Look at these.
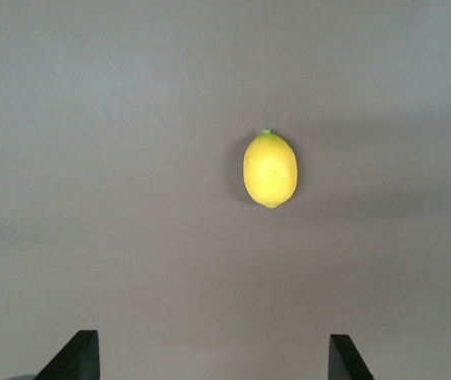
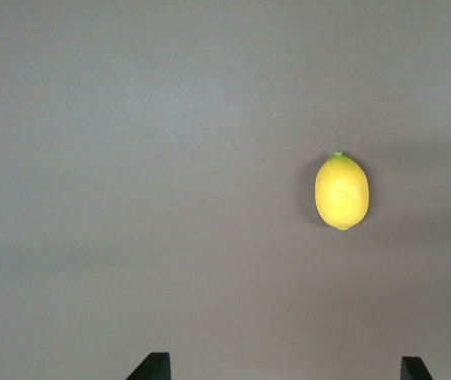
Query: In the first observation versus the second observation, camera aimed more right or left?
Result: right
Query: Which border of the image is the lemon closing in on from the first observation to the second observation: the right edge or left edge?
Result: right edge
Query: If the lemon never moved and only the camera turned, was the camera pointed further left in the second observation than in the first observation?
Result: yes
